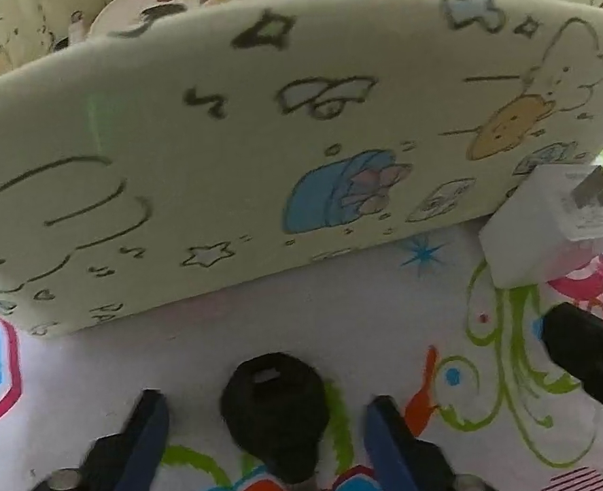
[request] How far back from the lens is the pale green fabric box @ (192, 144), in mm? Digits only.
[reply] 62
[request] what is distance of the black-headed key @ (277, 423) to the camera
Report lengths in mm. Digits only.
[reply] 116
[request] distance from camera to point (295, 254), in mm? Digits only.
[reply] 118
[request] What's the camera's distance to point (475, 272), in mm? Digits only.
[reply] 147
[request] As seen in the photo, which lies farther from the camera: point (154, 148) or point (162, 317)?
[reply] point (162, 317)
[request] how far away is point (371, 482) from the camera in this shot
Report lengths in mm. Digits only.
[reply] 114
